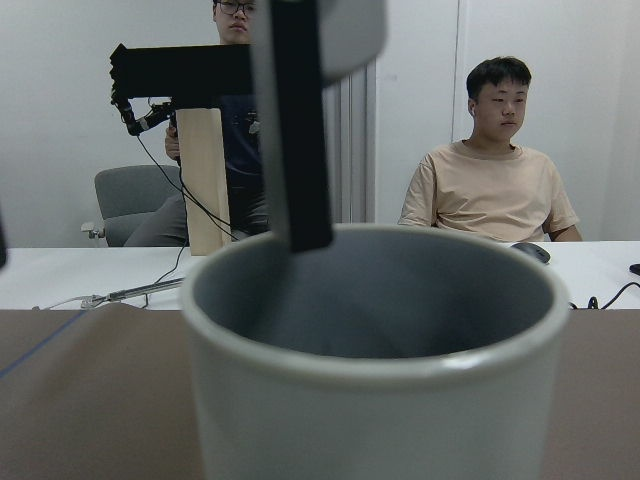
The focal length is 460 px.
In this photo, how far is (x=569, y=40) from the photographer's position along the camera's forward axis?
2289 millimetres

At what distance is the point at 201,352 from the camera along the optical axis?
8.4 cm

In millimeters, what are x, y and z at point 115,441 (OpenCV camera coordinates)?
(-182, 180, 408)

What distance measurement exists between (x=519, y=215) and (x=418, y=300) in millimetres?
1500

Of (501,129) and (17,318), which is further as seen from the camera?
(501,129)

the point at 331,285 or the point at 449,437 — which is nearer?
the point at 449,437

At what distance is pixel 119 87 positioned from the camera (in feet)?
3.88

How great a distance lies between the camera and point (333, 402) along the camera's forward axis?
0.07m

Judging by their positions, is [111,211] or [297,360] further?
[111,211]

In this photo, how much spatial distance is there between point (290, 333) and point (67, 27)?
2.76 metres

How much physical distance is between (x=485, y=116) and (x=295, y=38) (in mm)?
1526

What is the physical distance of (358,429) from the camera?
69 mm

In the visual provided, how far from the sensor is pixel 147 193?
2.37 meters

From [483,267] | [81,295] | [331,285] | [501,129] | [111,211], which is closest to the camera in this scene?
[483,267]

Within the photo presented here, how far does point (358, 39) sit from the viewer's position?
0.17m

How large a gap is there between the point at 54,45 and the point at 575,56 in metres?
2.64

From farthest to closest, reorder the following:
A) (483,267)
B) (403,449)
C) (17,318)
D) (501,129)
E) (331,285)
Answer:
(501,129) > (17,318) > (331,285) > (483,267) > (403,449)

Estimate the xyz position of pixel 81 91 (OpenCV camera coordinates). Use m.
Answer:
(-1.253, -0.769, 2.415)

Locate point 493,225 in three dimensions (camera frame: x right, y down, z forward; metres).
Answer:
(0.555, -0.042, 1.490)

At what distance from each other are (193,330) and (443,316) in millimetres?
75

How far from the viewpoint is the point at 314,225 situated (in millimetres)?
141

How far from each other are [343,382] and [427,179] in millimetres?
1606

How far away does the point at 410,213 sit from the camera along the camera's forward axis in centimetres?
163.3
